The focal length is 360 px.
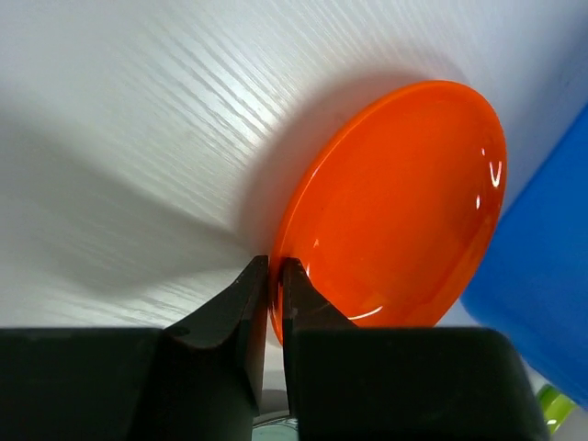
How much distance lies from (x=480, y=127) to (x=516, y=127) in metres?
0.059

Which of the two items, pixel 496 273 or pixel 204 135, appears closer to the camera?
pixel 204 135

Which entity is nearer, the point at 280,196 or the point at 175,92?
the point at 175,92

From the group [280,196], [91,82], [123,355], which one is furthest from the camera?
[280,196]

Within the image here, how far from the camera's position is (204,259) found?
14.2cm

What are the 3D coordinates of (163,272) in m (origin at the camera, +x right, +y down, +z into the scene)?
(-0.050, 0.018, 0.135)

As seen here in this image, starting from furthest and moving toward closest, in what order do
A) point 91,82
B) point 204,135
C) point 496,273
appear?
point 496,273, point 204,135, point 91,82

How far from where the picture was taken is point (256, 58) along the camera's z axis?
0.399ft

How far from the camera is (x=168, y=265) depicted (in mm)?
135

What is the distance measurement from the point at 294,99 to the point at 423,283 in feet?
0.427

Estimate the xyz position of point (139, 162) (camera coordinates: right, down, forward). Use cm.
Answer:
(-5.1, -2.1, 11.6)

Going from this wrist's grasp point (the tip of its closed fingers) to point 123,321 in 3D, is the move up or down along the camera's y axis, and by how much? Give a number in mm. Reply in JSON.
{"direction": "down", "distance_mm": 20}

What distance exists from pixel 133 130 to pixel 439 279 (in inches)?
7.05

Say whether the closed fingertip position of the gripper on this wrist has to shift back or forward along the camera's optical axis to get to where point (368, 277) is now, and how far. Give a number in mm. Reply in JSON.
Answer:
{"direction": "forward", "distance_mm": 32}

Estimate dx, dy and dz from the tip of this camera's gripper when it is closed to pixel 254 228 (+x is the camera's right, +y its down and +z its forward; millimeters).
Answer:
(-11, -15, -2)

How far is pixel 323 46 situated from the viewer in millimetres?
132

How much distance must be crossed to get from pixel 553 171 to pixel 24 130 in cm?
27.9

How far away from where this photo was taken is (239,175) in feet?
0.444

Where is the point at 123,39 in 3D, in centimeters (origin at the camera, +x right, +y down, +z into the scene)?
(-4.9, -5.3, 10.1)

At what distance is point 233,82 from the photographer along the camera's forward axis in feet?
0.397

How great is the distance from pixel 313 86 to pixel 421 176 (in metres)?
0.068

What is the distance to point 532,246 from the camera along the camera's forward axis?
21.9 centimetres

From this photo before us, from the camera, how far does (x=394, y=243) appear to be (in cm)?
18.0

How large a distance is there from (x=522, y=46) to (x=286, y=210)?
159 millimetres

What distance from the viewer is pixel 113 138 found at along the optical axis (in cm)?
10.9

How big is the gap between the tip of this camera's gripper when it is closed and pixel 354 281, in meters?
0.046

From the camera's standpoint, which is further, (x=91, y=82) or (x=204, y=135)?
(x=204, y=135)
